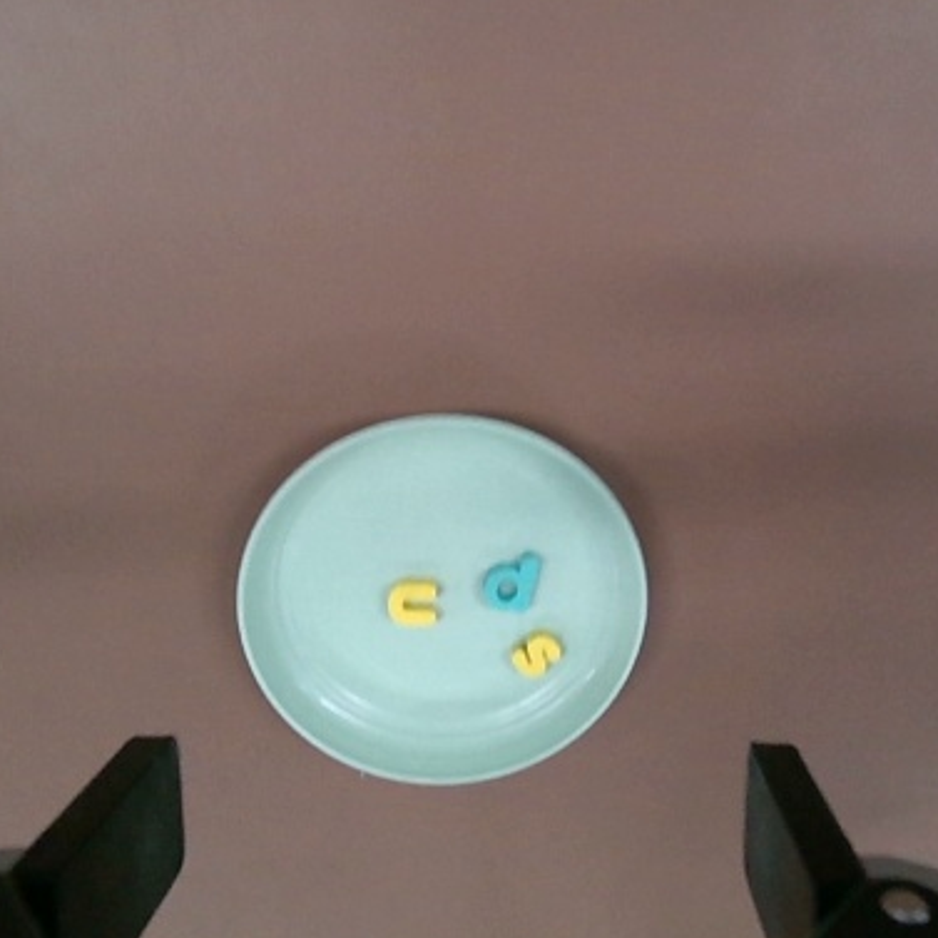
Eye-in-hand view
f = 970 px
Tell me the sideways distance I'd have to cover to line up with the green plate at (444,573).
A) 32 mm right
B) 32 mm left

B

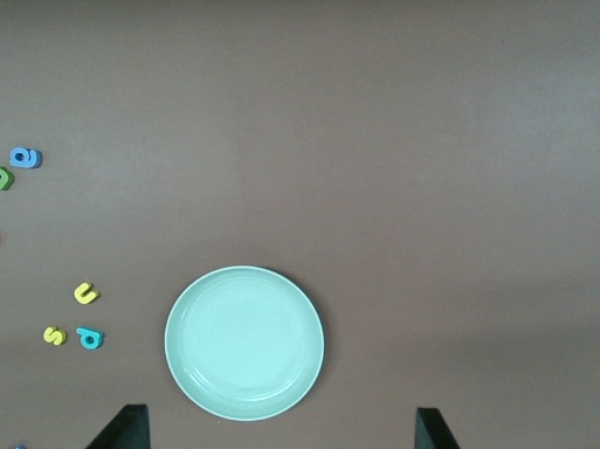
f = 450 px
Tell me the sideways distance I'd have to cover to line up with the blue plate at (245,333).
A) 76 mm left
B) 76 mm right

A

